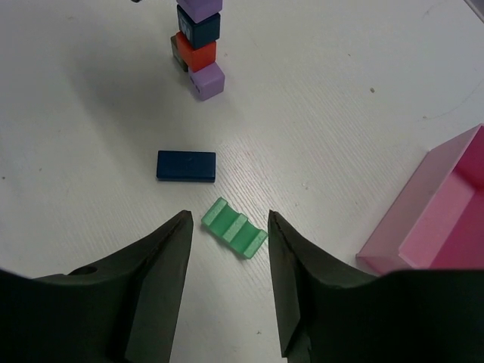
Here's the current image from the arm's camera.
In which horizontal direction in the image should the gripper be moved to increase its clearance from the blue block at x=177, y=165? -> Right
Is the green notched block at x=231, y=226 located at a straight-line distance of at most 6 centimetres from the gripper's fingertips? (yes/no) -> No
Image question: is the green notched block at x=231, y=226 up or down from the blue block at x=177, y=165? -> Down
